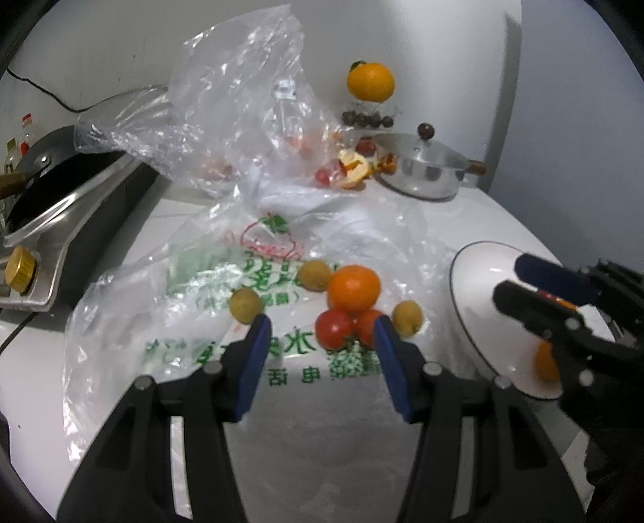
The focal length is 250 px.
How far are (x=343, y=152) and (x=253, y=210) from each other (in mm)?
250

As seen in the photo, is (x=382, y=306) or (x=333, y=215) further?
(x=333, y=215)

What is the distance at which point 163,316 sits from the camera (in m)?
0.167

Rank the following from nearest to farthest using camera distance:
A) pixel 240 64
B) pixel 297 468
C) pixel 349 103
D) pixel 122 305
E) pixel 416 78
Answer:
pixel 297 468, pixel 122 305, pixel 240 64, pixel 349 103, pixel 416 78

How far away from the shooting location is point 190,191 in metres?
0.334

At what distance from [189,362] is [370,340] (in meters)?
0.125

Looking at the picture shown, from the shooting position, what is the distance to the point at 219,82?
0.189m

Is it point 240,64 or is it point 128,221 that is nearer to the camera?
point 240,64

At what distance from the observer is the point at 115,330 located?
0.144 m

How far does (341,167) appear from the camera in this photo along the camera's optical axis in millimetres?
329

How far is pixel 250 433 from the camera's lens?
0.114 meters

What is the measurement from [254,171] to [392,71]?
529 millimetres

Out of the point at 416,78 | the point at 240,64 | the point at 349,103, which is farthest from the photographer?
the point at 416,78

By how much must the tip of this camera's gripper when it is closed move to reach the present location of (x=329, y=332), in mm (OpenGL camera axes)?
(7, -12, -22)

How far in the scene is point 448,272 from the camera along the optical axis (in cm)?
19.6

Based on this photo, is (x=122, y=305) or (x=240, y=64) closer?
(x=122, y=305)

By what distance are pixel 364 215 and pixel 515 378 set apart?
18.8cm

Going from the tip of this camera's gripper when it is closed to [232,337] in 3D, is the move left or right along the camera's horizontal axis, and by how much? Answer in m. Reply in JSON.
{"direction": "left", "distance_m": 0.063}

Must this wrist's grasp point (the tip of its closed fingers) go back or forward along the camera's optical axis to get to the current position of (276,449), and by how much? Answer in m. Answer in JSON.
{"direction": "back", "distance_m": 0.021}

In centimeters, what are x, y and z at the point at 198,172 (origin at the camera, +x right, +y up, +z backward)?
(-15.4, 11.0, -27.1)

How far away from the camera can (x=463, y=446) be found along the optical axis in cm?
10.3

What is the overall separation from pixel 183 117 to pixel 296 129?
0.436 feet

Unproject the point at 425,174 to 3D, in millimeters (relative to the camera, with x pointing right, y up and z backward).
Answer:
(148, 119, -308)

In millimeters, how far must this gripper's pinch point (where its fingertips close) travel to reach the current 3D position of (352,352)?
49

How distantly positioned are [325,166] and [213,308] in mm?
221

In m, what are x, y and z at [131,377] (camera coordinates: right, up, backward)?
(-0.135, -0.085, -0.123)

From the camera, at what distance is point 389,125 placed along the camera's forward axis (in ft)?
1.436
